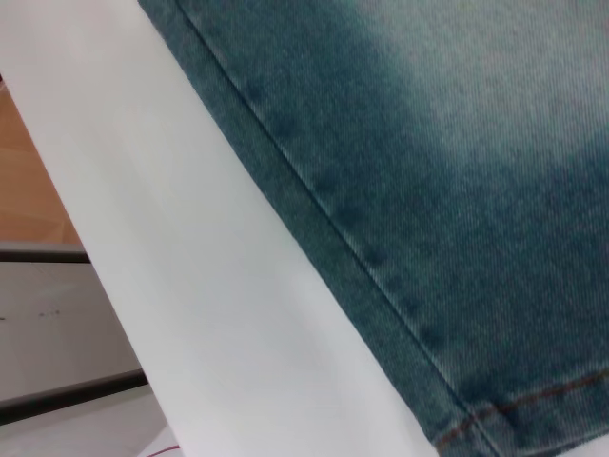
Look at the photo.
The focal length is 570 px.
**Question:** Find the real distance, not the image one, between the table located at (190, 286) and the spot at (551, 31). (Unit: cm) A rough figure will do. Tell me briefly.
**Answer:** I get 17cm.

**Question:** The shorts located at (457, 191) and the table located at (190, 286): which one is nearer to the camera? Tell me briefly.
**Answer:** The closer one is the shorts.

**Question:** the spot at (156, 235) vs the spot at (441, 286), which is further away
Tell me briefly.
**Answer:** The spot at (156, 235) is the farther one.

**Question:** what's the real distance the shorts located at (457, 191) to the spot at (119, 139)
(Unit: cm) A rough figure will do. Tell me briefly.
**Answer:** It's about 16cm.

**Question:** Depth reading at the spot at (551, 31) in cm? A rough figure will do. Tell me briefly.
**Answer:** Close to 20cm.

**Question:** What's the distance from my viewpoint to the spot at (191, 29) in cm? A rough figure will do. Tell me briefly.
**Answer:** It's about 26cm away.

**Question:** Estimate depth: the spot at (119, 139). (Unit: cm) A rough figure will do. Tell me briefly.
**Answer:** Close to 27cm.

